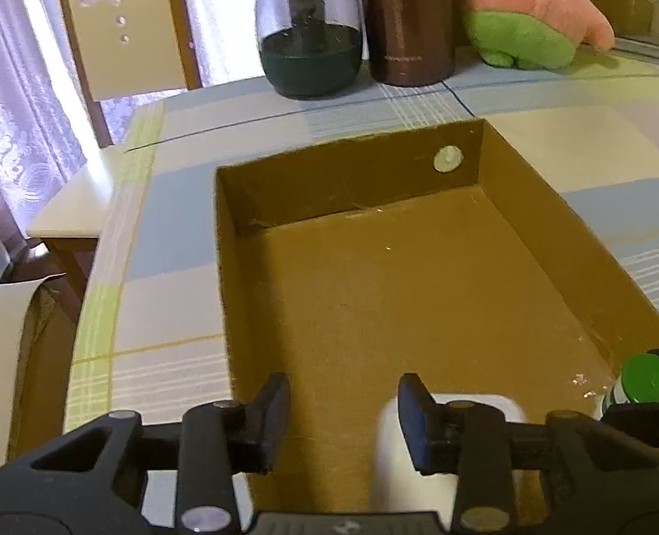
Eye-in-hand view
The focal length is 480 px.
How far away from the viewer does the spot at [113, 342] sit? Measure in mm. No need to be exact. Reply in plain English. I'd say 312 millimetres.
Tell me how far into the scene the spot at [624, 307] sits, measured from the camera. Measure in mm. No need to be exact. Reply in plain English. 230 millimetres or so.
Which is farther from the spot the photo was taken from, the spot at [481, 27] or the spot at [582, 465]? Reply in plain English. I think the spot at [481, 27].
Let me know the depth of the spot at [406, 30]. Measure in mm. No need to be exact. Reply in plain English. Its depth is about 491 millimetres.
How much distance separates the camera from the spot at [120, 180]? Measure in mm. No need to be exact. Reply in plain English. Somewhere near 463 millimetres.
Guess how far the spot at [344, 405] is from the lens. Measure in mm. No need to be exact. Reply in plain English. Around 261 millimetres.
